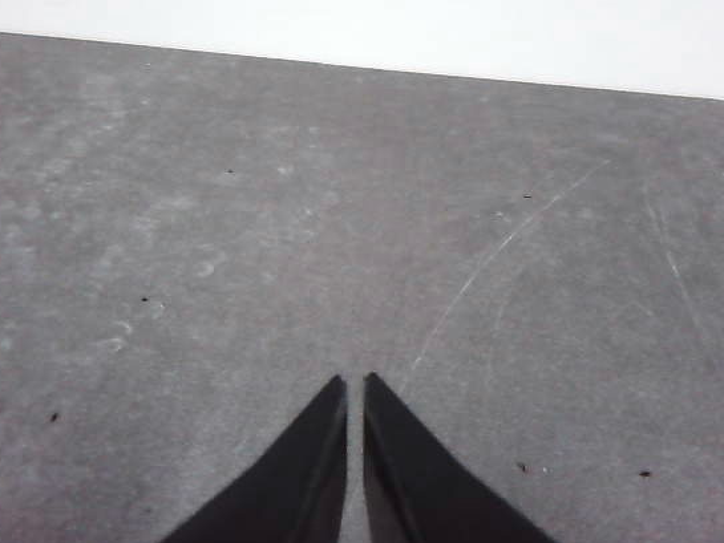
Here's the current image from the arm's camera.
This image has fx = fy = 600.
Given the spot at (300, 367) and the spot at (161, 471), return the one farther from the camera.
A. the spot at (300, 367)
B. the spot at (161, 471)
A
Checking: how far is the spot at (274, 181) from my camera right now?
A. 1401 mm
B. 446 mm
C. 790 mm
B
In this picture, how far from the camera is the spot at (618, 437)?
A. 421 mm
B. 279 mm
B
Estimate depth: the spot at (31, 356).
A. 1014 mm
B. 1933 mm
C. 279 mm
D. 532 mm
C
The spot at (81, 63): less than 380 mm from camera?
A. Yes
B. No
B
Distance between the spot at (161, 471) and the spot at (300, 367) please
A. 55 mm
B. 80 mm
B
depth of the spot at (651, 41)
A. 3705 mm
B. 670 mm
C. 2095 mm
D. 1184 mm
B
In three-dimensional space, how far apart are the spot at (274, 181) and the spot at (31, 356)?
A. 398 mm
B. 217 mm
B
